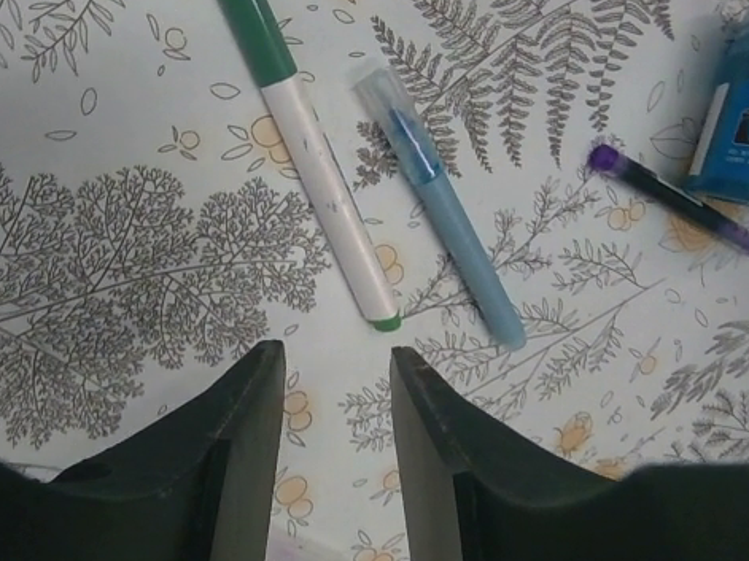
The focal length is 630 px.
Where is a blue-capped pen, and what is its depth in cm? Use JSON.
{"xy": [382, 94], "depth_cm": 19.8}
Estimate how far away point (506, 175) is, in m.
0.230
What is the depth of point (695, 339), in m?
0.293
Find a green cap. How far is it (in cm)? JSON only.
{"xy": [245, 7], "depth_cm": 17.7}
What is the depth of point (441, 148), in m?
0.218
